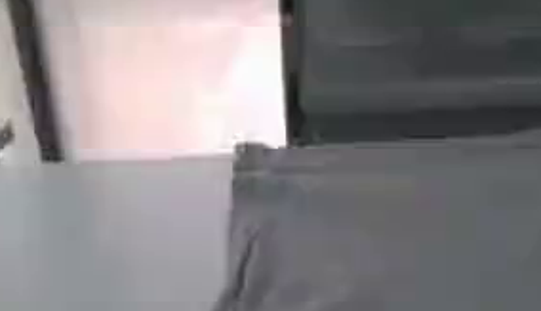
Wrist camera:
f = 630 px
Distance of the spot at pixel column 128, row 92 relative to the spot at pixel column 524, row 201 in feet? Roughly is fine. roughly 5ft
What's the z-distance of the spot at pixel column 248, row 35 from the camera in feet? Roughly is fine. roughly 5ft
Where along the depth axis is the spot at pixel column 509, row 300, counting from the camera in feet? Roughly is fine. roughly 1ft
